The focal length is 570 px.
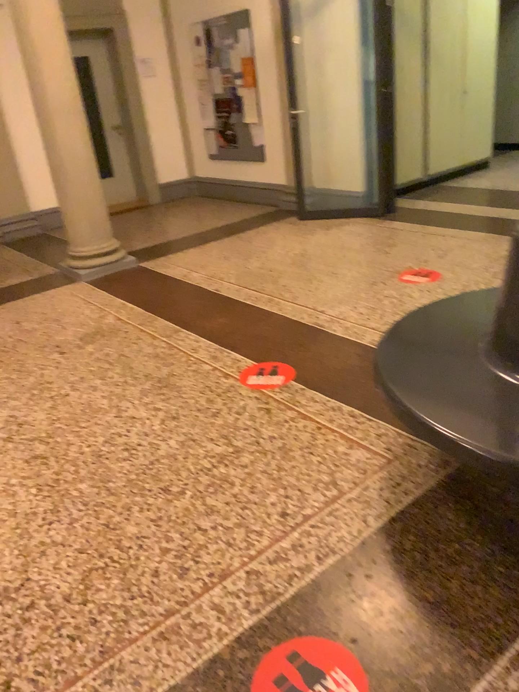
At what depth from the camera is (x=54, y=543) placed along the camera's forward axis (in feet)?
6.66

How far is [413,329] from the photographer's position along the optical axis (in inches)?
89.9

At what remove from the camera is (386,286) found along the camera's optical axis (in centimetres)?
402

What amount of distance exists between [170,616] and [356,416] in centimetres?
121

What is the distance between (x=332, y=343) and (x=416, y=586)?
1.72 meters

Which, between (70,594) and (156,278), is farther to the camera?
(156,278)

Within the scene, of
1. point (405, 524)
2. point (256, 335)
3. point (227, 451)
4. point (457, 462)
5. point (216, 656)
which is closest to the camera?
point (216, 656)

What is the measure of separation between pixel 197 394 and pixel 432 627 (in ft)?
5.39

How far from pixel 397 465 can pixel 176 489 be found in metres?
0.86

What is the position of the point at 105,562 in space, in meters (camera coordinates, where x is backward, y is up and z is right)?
(-1.92, -0.75, -0.51)

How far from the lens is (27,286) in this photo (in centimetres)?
495

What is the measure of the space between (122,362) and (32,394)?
1.72ft

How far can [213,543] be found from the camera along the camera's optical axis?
1.95m

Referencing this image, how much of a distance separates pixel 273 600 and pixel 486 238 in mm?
3962

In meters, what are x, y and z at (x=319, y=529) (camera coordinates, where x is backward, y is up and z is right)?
(-1.96, -0.65, 0.21)

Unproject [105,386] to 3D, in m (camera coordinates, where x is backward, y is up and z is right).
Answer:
(-3.11, -0.26, -0.83)

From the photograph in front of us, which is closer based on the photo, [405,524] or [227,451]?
[405,524]

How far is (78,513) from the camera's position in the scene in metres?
2.16

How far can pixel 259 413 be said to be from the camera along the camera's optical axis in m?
2.69

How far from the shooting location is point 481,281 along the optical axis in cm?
392

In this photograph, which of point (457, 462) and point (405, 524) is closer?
point (405, 524)

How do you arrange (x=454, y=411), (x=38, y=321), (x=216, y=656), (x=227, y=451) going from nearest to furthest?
(x=216, y=656)
(x=454, y=411)
(x=227, y=451)
(x=38, y=321)

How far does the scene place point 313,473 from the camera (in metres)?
2.24
